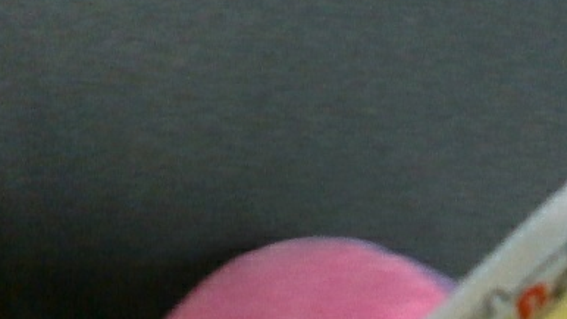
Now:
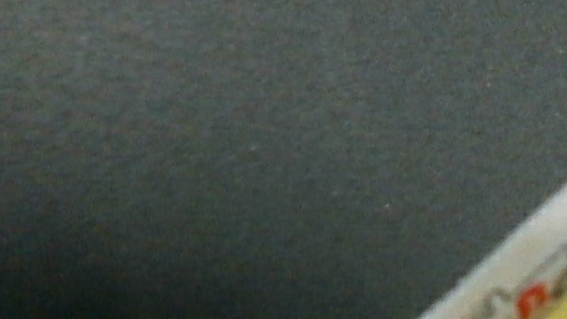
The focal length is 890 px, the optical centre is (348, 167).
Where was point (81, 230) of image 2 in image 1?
[400, 173]
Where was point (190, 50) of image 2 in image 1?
[491, 33]
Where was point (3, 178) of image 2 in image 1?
[340, 130]
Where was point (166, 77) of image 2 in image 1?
[471, 53]
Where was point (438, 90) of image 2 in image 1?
out of view
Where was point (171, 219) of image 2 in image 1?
[471, 168]
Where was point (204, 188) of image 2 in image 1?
[499, 144]
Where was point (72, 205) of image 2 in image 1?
[393, 153]
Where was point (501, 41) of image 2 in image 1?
out of view
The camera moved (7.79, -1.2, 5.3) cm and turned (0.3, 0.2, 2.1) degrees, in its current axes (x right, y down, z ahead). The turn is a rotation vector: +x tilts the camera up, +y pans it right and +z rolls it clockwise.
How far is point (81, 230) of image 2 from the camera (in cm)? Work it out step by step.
In image 1: (400, 173)
Lens distortion: small
Corrected for the turn = (400, 173) rotated by (-0.3, -0.2, -2.1) degrees = (397, 176)
Parallax in x = 397 − 81 = 316 px
Pixels from centre = 397 − 348 = 49 px
Depth = (focal length × move right − pixels from centre × move ahead) / parallax = (890 × 7.79 − 49 × 5.3) / 316 = (6933.1 − 259.7) / 316 = 6673.4 / 316 = 21.1 cm
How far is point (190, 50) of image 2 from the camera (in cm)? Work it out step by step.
In image 1: (491, 33)
Lens distortion: small
Corrected for the turn = (491, 33) rotated by (-0.3, -0.2, -2.1) degrees = (483, 33)
Parallax in x = 483 − 190 = 293 px
Pixels from centre = 483 − 348 = 135 px
Depth = (focal length × move right − pixels from centre × move ahead) / parallax = (890 × 7.79 − 135 × 5.3) / 293 = (6933.1 − 715.5) / 293 = 6217.6 / 293 = 21.2 cm
